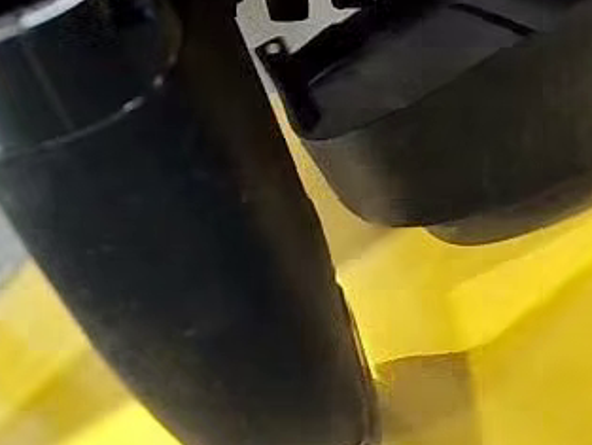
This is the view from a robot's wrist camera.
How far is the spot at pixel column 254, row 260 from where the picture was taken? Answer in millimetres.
67
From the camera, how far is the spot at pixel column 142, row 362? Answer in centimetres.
7.1
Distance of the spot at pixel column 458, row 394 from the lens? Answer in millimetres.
110
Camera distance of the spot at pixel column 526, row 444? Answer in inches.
3.9
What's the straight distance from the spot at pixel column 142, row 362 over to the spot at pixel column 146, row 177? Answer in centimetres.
2.5
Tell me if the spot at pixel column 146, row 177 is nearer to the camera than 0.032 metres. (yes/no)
no
